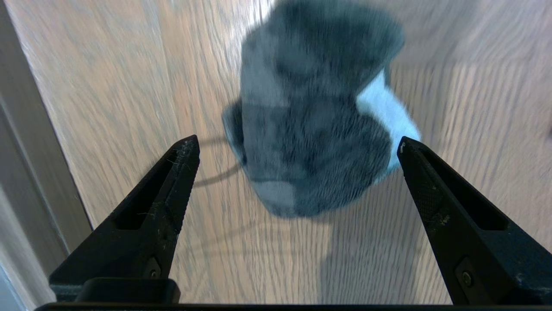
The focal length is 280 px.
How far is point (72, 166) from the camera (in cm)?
26.2
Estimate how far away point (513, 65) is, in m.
0.18
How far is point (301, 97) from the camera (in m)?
0.17
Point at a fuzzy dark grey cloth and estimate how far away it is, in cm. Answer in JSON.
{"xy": [307, 128], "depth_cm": 17.9}
